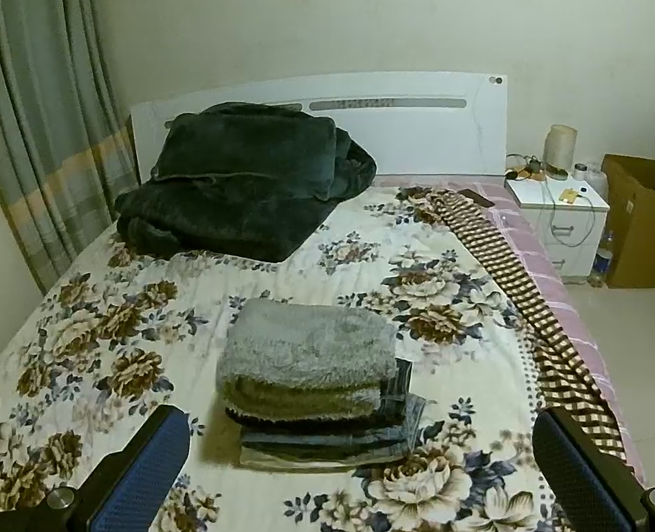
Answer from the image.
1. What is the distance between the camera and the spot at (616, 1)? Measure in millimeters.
Roughly 1306 mm
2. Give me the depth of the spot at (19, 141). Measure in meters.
Roughly 1.234 m
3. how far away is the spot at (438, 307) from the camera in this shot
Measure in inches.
Roughly 42.4 in
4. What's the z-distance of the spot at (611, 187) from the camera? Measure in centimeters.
Roughly 170.0 cm
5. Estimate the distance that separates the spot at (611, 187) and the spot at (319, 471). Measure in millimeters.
Roughly 1916 mm
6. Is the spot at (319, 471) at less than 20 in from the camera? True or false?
False
